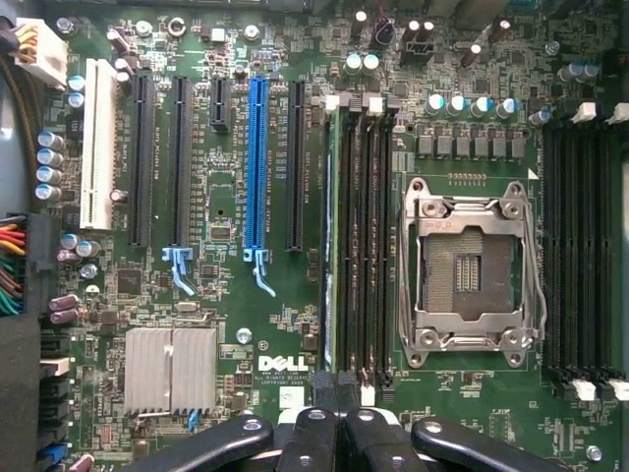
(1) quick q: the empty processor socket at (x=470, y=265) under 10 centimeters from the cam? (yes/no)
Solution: No
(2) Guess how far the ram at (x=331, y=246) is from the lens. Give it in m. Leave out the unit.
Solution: 0.187
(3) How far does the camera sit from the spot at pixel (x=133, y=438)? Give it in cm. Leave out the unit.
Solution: 20.3
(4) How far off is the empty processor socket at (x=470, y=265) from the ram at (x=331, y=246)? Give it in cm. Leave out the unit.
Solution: 8.3
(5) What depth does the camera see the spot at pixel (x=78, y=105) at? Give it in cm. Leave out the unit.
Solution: 19.9
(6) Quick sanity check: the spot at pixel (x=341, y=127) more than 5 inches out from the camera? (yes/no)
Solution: Yes
